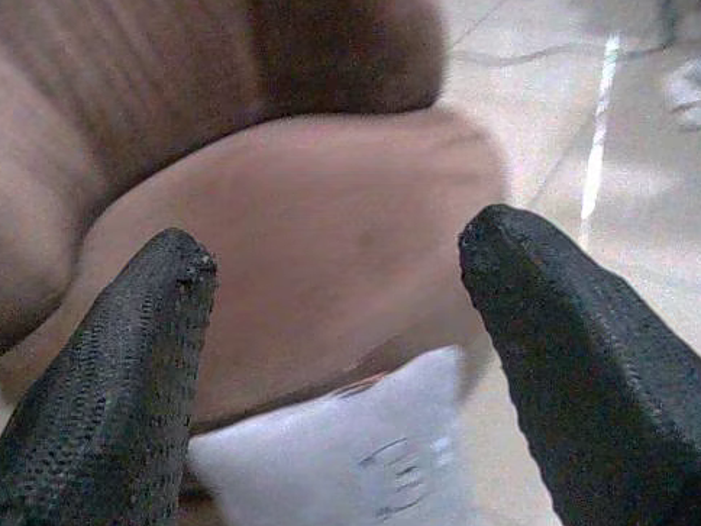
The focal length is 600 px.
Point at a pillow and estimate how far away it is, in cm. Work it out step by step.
Position in the image: (346, 477)
Endpoints: (210, 490), (458, 457)
Span in the image = √((458 - 210)² + (490 - 457)²) = 250 px
Physical span ≈ 24.6 cm
Distance = focal length × physical span / span in the image = 600 × 24.6 / 250 = 59.0 cm
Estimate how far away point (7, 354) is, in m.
0.704
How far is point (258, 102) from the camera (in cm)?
101.2
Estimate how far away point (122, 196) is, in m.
0.920
